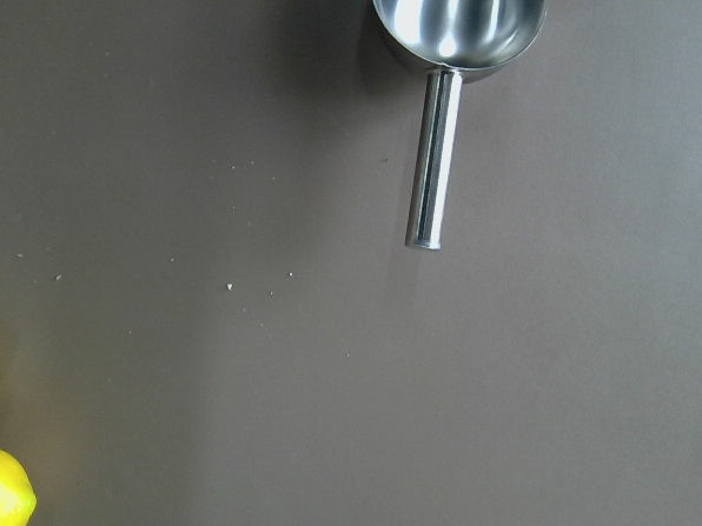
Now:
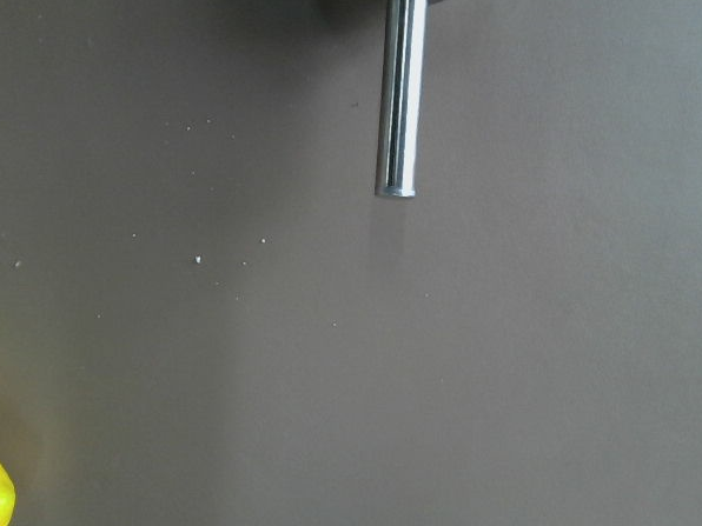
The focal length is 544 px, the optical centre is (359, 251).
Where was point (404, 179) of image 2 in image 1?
[432, 233]
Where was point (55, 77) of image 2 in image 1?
[116, 109]
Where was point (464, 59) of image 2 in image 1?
[482, 130]
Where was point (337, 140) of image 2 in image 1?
[366, 190]
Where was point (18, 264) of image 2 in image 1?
[58, 277]
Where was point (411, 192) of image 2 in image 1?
[437, 245]
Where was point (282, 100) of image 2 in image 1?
[320, 150]
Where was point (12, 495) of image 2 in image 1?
[33, 497]
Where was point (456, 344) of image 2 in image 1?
[455, 380]
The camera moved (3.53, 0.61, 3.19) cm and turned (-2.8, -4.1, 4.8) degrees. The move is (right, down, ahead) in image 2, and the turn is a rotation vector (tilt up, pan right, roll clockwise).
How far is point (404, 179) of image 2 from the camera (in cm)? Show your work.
In image 1: (432, 233)
Lens distortion: small
With the camera's turn undone = (432, 233) rotated by (2.8, 4.1, -4.8) degrees = (469, 198)
Disparity in x = 469 - 404 = 65 px
Pixels from centre = 469 - 359 = 110 px
Depth = (focal length * move right - pixels from centre * move ahead) / disparity = (544 * 3.53 - 110 * 3.19) / 65 = (1920.32 - 350.9) / 65 = 1569.42 / 65 = 24.1 cm
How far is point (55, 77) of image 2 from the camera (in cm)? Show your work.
In image 1: (116, 109)
Lens distortion: small
With the camera's turn undone = (116, 109) rotated by (2.8, 4.1, -4.8) degrees = (147, 104)
Disparity in x = 147 - 55 = 92 px
Pixels from centre = 147 - 359 = -212 px
Depth = (focal length * move right - pixels from centre * move ahead) / disparity = (544 * 3.53 - (-212) * 3.19) / 92 = (1920.32 - (-676.28)) / 92 = 2596.6 / 92 = 28.2 cm
